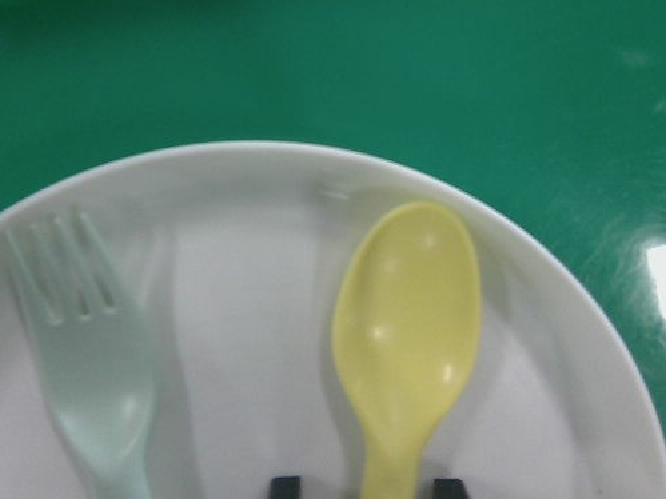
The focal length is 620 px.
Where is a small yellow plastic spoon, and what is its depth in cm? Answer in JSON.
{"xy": [409, 314], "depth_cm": 14.5}
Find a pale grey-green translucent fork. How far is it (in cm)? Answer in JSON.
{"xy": [87, 354], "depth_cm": 14.5}
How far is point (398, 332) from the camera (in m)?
0.145
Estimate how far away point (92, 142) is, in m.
0.149
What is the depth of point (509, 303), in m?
0.150
